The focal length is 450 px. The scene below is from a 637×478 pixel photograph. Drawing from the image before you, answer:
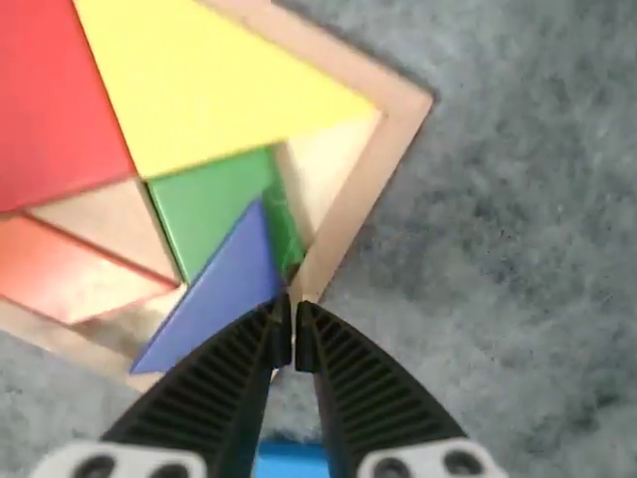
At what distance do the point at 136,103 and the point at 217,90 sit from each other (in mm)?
22

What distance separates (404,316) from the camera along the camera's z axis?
0.148 m

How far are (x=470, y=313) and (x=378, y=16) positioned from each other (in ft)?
0.310

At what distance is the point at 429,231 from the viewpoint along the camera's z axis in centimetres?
14.0

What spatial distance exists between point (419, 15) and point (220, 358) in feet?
0.342

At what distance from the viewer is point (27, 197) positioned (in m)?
0.125

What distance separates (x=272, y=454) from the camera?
149mm

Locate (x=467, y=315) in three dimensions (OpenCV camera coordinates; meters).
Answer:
(0.050, 0.027, 0.148)

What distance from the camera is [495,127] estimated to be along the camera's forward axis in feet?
0.436

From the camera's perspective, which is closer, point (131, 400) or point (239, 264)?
point (239, 264)

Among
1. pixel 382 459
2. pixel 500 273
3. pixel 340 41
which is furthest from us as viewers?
pixel 500 273

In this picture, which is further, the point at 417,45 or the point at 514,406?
the point at 514,406

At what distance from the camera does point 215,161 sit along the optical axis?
12.5 cm

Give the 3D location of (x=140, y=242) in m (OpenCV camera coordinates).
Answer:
(-0.049, 0.003, 0.129)

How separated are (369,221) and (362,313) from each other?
31 millimetres

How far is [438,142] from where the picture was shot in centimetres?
13.4

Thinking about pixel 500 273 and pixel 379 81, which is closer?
pixel 379 81

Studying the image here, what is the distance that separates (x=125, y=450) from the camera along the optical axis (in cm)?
7.2

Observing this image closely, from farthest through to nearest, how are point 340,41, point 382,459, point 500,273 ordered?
1. point 500,273
2. point 340,41
3. point 382,459

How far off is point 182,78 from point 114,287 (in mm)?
62

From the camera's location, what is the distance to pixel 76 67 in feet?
0.390

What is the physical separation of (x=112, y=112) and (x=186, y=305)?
0.056 metres

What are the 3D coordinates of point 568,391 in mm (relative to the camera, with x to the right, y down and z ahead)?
(86, 53, 153)
